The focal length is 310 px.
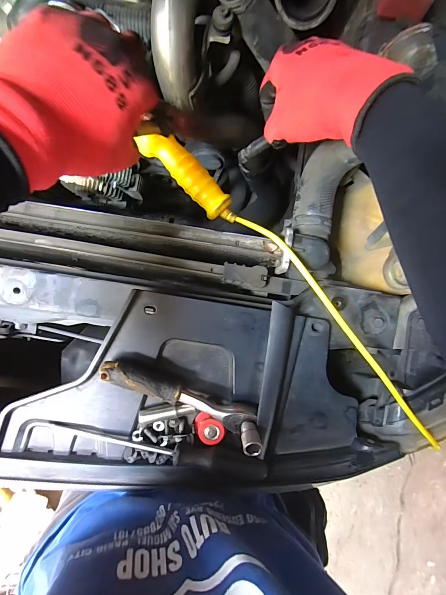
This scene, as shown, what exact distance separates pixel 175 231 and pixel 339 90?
194 millimetres

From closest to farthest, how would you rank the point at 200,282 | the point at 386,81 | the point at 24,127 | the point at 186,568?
1. the point at 24,127
2. the point at 386,81
3. the point at 186,568
4. the point at 200,282

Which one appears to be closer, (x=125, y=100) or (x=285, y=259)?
(x=125, y=100)

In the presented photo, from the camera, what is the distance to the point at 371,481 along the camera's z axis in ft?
4.443

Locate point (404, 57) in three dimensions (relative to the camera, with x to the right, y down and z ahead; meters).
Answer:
(0.141, -0.186, 0.239)

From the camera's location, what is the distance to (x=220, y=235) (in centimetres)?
33.9

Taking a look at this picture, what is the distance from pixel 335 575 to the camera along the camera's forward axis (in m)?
1.218

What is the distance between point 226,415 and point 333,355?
199 millimetres

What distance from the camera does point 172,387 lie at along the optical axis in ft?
1.088

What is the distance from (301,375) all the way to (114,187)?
49.6 centimetres

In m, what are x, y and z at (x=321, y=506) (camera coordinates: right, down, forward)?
(0.151, 0.320, 0.470)

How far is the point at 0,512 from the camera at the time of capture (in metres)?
1.129

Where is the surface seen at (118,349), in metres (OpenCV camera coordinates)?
(-0.117, 0.059, 0.344)

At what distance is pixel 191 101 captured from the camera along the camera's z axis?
0.390 meters

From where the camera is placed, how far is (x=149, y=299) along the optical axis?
0.343m

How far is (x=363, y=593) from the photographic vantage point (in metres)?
1.253

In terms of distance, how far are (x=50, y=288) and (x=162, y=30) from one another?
30.9 centimetres

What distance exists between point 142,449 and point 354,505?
54.01 inches

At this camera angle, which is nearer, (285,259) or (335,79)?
(335,79)

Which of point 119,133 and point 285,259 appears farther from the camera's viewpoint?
point 285,259

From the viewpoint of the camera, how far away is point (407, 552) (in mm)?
1429

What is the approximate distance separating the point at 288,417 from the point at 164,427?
144mm

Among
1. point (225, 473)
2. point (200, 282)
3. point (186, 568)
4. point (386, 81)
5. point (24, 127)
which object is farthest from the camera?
point (200, 282)
